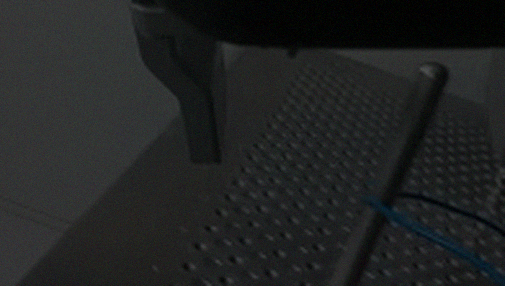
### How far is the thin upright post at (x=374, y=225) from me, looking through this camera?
Around 304 millimetres.

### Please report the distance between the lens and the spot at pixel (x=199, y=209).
It's about 449 millimetres away.

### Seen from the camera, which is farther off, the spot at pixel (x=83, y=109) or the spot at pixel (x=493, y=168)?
The spot at pixel (x=83, y=109) is further.

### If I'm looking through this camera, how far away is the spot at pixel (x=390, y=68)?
1221 millimetres, roughly.

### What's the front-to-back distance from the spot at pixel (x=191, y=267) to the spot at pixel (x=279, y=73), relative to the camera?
280 millimetres behind.

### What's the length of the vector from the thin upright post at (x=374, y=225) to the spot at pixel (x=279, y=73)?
Best guess: 391 millimetres.

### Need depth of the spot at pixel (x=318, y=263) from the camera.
It's 434 millimetres away.

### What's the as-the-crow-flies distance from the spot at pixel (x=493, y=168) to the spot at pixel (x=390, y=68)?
They're about 611 millimetres apart.

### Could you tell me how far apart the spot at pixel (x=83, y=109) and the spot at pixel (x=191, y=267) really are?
About 1049 millimetres.

